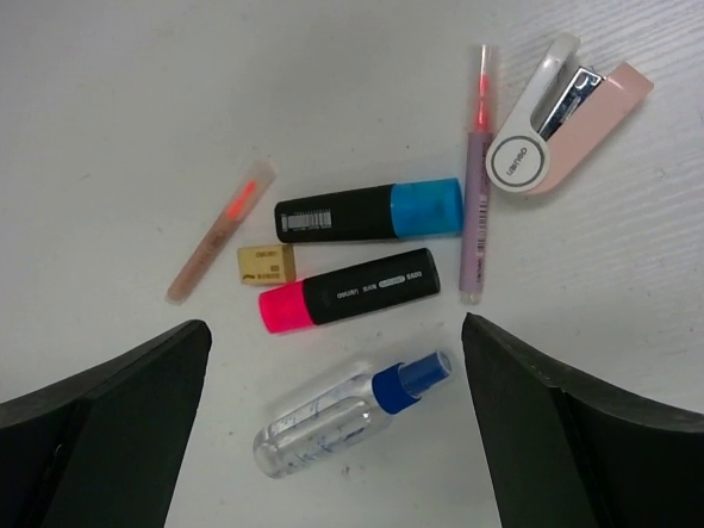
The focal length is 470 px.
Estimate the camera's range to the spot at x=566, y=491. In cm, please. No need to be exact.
The z-distance from the camera to the spot at x=566, y=491 is 8 cm.
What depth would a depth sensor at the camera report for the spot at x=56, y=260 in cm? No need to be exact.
From the look of it, the spot at x=56, y=260 is 37 cm from the camera.
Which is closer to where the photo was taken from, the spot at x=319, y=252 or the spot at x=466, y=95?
Of the spot at x=319, y=252 and the spot at x=466, y=95, the shallower in depth is the spot at x=466, y=95.
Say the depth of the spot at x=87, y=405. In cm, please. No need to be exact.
The distance from the camera to the spot at x=87, y=405 comes out to 8 cm.
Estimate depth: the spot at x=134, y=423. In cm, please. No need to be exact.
The distance between the lens and the spot at x=134, y=423 is 10 cm.
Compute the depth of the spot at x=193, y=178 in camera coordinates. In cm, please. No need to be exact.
The spot at x=193, y=178 lies at roughly 30 cm from the camera.
